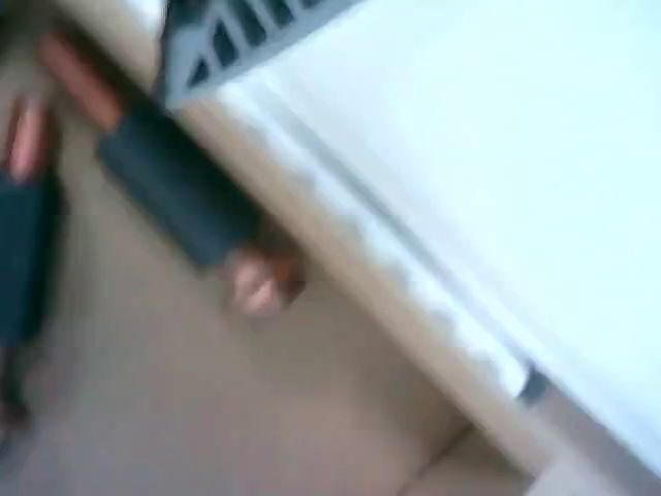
range to point x=161, y=460 - 22.9 cm
estimated depth of point x=53, y=236 - 24.4 cm
point x=166, y=465 distance from viewpoint - 22.9 cm
measured depth of point x=23, y=393 - 22.7 cm
